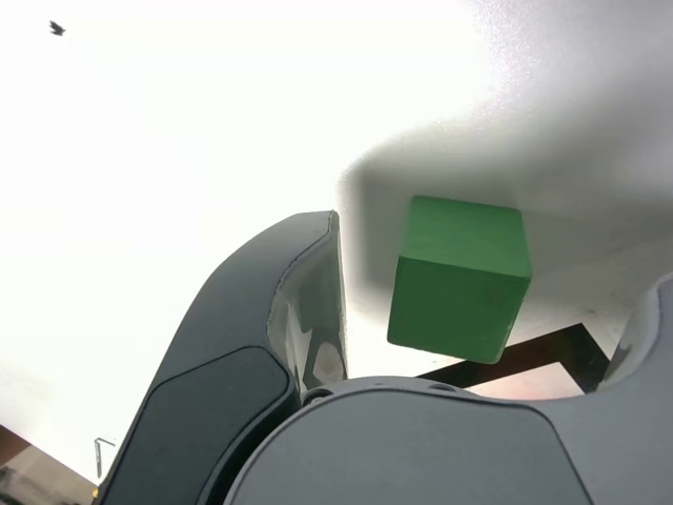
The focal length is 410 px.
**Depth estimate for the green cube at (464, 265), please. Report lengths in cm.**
It's 12.3 centimeters away.

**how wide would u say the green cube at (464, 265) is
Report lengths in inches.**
Just about 1.5 inches.

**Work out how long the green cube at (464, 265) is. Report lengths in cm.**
Looks like 5.4 centimeters.

